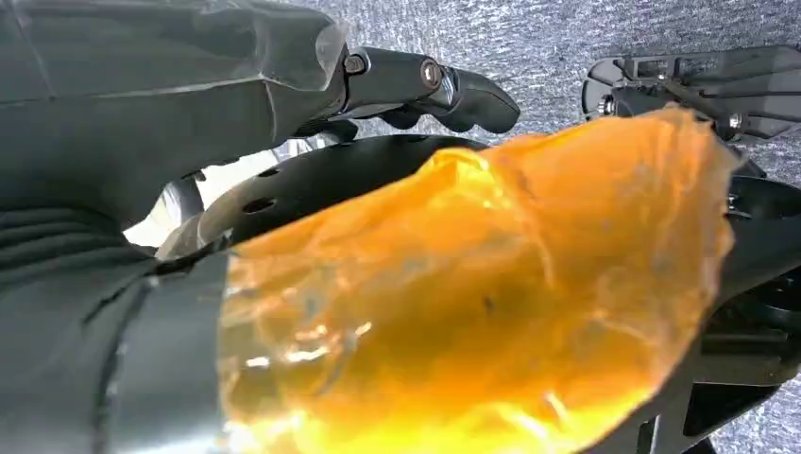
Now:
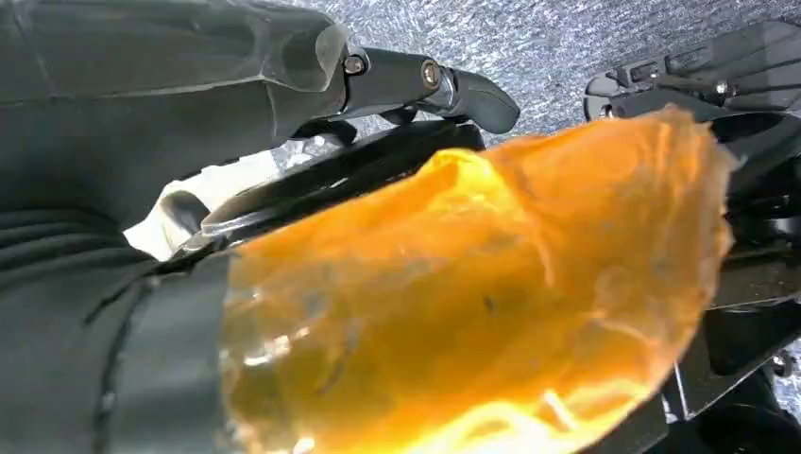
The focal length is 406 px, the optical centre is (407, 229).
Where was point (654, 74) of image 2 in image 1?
[661, 74]
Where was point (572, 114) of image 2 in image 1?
[569, 94]
